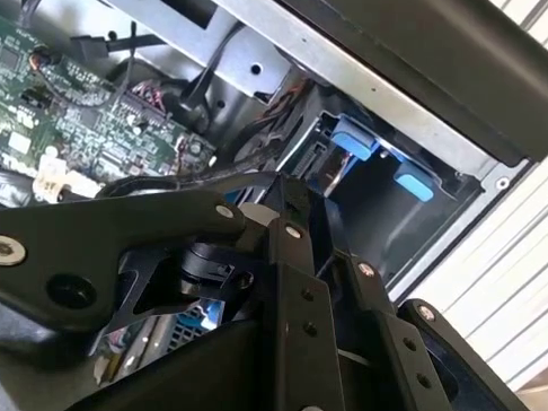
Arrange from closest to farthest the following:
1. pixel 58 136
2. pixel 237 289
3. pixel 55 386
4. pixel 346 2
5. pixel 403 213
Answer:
1. pixel 55 386
2. pixel 237 289
3. pixel 346 2
4. pixel 403 213
5. pixel 58 136

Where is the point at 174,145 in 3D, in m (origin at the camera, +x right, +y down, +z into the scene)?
(-0.070, -0.042, 0.319)

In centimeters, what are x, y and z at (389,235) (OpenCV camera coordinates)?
(5.9, 1.5, 22.6)

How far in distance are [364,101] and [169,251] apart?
0.090m

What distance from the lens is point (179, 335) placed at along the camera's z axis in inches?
10.70

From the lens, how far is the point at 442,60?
0.475 feet

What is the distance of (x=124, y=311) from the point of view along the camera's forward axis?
0.296 feet

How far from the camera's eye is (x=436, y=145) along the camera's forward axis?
0.519ft

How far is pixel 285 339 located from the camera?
0.247 feet

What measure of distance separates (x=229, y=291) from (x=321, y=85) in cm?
11.7

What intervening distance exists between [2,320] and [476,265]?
37.9 centimetres

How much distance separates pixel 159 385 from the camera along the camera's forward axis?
6.5cm

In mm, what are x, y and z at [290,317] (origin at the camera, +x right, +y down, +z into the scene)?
(3, 21, 81)

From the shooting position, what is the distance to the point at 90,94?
1.005 feet

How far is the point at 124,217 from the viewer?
90mm

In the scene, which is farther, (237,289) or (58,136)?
(58,136)

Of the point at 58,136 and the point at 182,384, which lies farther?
the point at 58,136

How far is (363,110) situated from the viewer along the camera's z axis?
172mm

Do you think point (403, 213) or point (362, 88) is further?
point (403, 213)

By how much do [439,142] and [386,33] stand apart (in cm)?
4.2

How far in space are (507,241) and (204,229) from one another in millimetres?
337

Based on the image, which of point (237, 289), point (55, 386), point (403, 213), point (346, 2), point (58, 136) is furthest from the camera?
point (58, 136)

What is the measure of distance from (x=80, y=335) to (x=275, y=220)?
66mm
